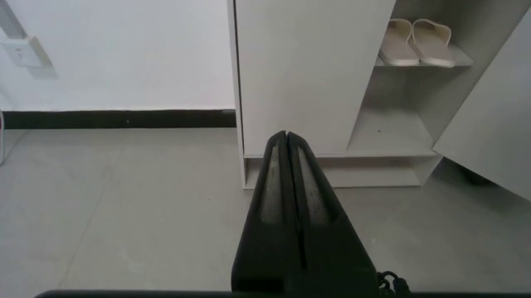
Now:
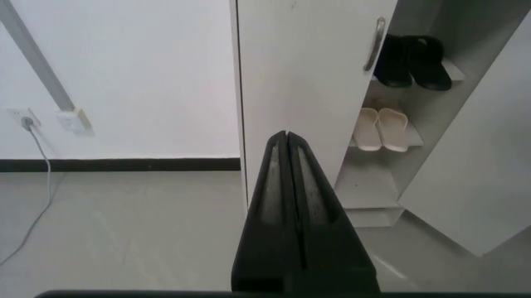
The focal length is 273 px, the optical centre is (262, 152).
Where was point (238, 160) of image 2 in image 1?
[233, 111]
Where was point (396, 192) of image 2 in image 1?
[429, 138]
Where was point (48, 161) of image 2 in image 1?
[2, 114]
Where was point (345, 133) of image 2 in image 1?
[377, 22]
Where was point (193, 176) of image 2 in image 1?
[179, 133]
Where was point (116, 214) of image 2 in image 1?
[83, 174]
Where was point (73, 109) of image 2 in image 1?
[24, 36]
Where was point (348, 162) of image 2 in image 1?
[367, 107]
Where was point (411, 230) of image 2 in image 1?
[446, 191]
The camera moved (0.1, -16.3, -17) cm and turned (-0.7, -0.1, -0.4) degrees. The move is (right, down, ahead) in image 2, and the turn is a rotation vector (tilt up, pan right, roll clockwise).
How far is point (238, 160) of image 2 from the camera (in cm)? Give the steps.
Match in image 1: (233, 111)
Lens distortion: small
Without the rotation = (233, 111) rotated by (0.7, 0.1, 0.4) degrees = (234, 107)
Parallax in y = 107 - 160 = -53 px
Pixels from centre = 107 - 152 = -45 px
Depth = (focal length × move down - pixels from centre × move ahead) / parallax = (273 × (-16.3) - (-45) × (-17)) / (-53) = (-4449.9 - 765) / (-53) = -5214.9 / (-53) = 98.4 cm
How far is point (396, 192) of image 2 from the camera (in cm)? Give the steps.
Match in image 1: (429, 138)
Lens distortion: small
Without the rotation = (429, 138) rotated by (0.7, 0.1, 0.4) degrees = (430, 136)
Parallax in y = 136 - 192 = -56 px
Pixels from centre = 136 - 152 = -16 px
Depth = (focal length × move down - pixels from centre × move ahead) / parallax = (273 × (-16.3) - (-16) × (-17)) / (-56) = (-4449.9 - 272) / (-56) = -4721.9 / (-56) = 84.3 cm
